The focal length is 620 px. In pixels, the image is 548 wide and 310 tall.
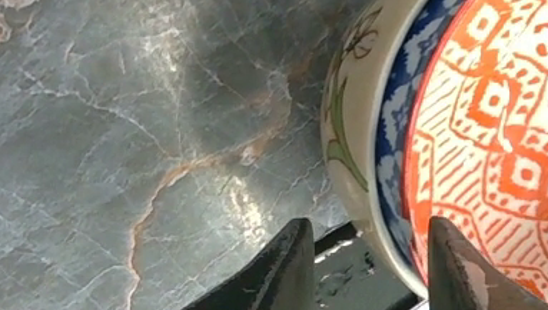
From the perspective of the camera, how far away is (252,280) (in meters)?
0.105

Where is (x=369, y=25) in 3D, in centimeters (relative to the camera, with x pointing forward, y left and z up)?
(16.0, -2.5, 3.4)

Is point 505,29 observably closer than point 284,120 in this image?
Yes

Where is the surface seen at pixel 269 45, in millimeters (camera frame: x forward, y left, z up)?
(205, 1, 36)

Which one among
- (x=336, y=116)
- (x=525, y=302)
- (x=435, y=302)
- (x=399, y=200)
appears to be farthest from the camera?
(x=336, y=116)

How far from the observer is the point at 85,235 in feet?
0.635

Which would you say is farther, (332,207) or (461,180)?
(332,207)

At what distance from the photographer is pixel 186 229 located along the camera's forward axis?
207 millimetres

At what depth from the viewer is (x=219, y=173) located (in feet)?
0.681

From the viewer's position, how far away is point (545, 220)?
202 millimetres

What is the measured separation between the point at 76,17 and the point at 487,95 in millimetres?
129

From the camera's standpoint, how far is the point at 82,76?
183mm

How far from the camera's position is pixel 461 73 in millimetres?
197

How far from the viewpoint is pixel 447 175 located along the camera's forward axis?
0.204 metres

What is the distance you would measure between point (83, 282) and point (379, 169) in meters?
0.102

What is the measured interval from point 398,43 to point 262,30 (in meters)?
0.070

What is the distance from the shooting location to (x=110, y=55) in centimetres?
18.6

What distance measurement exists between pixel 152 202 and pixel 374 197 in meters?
0.080

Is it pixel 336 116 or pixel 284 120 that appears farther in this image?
pixel 284 120

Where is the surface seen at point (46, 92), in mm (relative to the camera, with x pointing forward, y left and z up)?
(180, 61, 17)

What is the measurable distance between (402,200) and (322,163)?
0.274 feet

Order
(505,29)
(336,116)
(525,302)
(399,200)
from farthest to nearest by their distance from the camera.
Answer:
(505,29) → (336,116) → (399,200) → (525,302)

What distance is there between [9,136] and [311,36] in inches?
3.76
